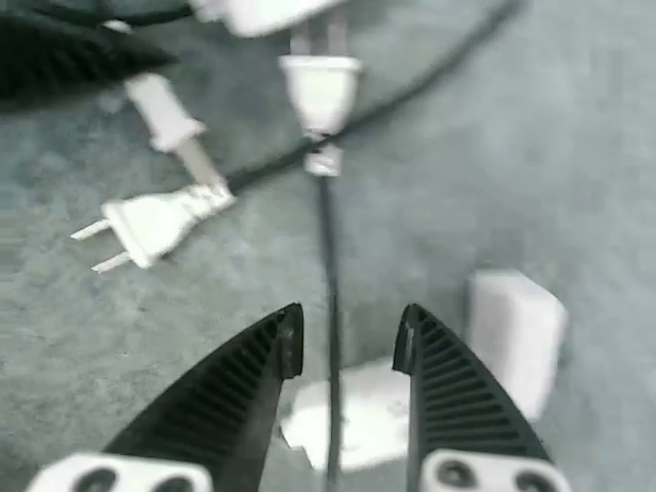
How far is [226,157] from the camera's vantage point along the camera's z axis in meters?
0.163

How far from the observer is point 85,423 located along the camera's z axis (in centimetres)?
17.8

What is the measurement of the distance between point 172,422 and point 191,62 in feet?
0.391

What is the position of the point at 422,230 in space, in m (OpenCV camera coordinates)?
(0.033, -0.006, 0.180)

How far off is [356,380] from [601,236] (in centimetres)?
11.8

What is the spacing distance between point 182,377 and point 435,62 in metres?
0.135

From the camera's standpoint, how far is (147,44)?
95 millimetres

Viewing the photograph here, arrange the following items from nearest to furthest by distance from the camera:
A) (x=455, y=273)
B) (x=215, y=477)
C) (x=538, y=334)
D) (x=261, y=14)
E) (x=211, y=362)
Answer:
1. (x=215, y=477)
2. (x=211, y=362)
3. (x=261, y=14)
4. (x=538, y=334)
5. (x=455, y=273)

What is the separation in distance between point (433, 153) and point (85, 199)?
0.125 m

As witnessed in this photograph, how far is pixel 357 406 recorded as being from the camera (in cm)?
16.8

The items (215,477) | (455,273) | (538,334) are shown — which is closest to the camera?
(215,477)

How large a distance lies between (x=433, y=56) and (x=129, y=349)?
15.5cm

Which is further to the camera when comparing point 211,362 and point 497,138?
point 497,138

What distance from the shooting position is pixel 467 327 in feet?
0.628

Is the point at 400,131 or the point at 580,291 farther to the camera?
the point at 580,291

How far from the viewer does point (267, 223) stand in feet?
0.560

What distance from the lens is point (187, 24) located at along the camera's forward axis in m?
0.152

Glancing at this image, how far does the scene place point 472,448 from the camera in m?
0.080

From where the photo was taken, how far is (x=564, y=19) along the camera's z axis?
0.172 m

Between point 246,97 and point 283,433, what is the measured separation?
13.0 cm

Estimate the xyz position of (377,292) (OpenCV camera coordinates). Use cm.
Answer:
(1.6, 1.8, 18.3)

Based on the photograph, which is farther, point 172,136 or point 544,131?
point 544,131

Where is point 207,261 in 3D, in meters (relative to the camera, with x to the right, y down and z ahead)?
(-0.048, 0.006, 0.170)
